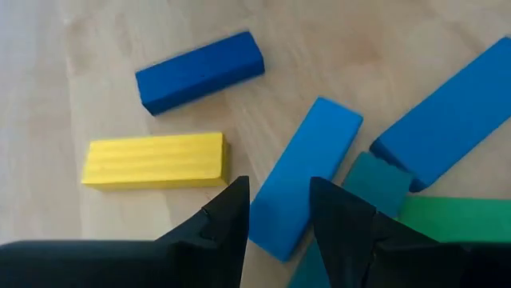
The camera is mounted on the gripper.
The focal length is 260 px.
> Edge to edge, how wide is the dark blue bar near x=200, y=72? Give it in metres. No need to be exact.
roughly 0.03 m
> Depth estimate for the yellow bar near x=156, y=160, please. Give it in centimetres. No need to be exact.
roughly 13 cm
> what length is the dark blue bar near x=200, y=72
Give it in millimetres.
roughly 70 mm
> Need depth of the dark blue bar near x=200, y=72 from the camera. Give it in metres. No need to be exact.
roughly 0.14 m
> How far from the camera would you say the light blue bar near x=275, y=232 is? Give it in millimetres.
roughly 108 mm
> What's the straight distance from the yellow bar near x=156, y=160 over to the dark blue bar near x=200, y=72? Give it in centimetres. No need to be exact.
roughly 5 cm
